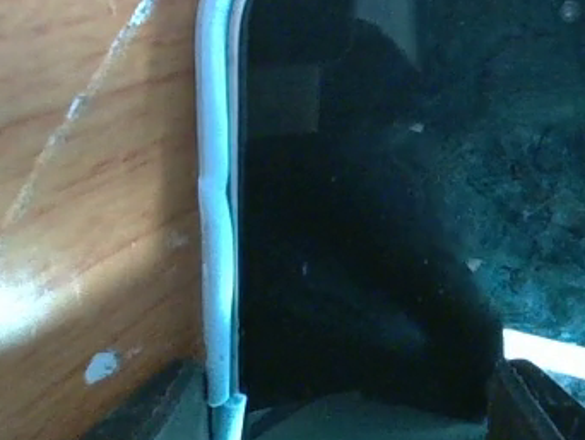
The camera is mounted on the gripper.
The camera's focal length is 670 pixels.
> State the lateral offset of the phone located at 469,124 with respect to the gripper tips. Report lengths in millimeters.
Right: 18 mm
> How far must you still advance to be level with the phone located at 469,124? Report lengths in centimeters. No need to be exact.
2 cm
